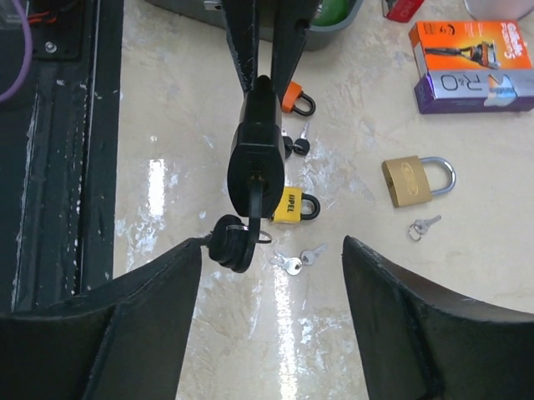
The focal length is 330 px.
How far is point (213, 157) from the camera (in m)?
0.437
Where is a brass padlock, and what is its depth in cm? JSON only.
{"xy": [405, 175], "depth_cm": 44.3}
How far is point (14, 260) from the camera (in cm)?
37.1
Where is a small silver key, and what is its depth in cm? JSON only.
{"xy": [420, 227], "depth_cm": 44.2}
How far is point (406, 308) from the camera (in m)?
0.079
